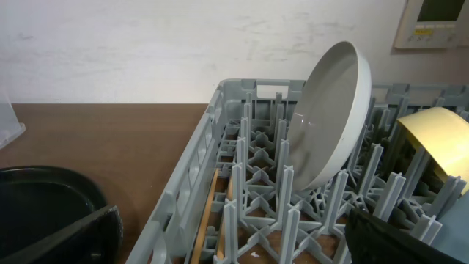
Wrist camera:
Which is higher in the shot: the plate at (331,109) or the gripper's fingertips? the plate at (331,109)
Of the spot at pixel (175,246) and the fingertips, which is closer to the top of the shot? the fingertips
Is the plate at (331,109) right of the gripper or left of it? right
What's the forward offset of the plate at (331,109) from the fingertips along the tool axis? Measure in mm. 221 mm
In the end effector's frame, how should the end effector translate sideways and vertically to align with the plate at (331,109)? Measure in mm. 127 mm right; 31 mm down
